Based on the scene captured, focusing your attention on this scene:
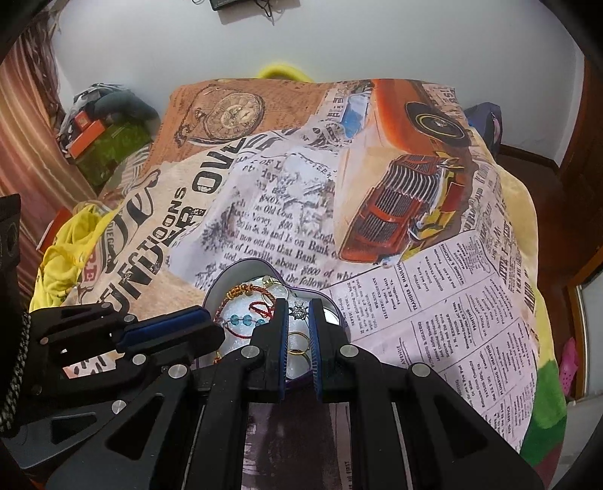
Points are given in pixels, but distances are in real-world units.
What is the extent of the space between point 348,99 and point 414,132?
202mm

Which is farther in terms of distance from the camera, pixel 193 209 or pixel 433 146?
pixel 433 146

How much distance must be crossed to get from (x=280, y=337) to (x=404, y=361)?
0.095 meters

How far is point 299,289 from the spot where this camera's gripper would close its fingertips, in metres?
0.026

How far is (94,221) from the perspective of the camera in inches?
19.26

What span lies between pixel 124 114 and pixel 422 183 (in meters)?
1.684

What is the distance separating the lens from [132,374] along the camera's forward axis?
0.225 feet

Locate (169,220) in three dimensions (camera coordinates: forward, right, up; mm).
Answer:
(254, -152, 35)

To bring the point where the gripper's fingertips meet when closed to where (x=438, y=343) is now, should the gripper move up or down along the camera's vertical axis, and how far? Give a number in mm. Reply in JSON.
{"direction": "down", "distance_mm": 27}

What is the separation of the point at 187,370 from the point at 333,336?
0.058m

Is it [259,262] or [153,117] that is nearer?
[259,262]

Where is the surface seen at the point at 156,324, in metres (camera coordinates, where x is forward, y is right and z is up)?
(0.102, -0.072, -0.039)

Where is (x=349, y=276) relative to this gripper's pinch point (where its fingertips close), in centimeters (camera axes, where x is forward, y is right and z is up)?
(4.7, 4.2, 1.6)

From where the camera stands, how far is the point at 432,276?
15.6 centimetres

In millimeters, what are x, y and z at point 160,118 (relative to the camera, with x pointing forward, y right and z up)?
(1236, -927, 911)

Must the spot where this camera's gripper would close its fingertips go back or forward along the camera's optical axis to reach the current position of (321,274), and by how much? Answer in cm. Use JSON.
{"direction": "forward", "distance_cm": 5.7}

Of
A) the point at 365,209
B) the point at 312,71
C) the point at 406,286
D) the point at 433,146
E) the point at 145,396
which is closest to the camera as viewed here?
the point at 145,396

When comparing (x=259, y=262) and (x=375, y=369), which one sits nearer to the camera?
(x=375, y=369)

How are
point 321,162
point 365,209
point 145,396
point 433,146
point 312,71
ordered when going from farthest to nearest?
point 312,71, point 433,146, point 321,162, point 365,209, point 145,396

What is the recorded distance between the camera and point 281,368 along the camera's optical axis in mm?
73

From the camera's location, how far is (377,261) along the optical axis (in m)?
0.177

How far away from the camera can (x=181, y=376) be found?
0.062 meters

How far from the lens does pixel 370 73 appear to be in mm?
899

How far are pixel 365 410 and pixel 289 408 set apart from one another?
10.0cm

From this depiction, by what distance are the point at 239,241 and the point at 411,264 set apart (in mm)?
150

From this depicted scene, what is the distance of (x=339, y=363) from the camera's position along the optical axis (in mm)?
75

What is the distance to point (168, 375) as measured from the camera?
0.061 m
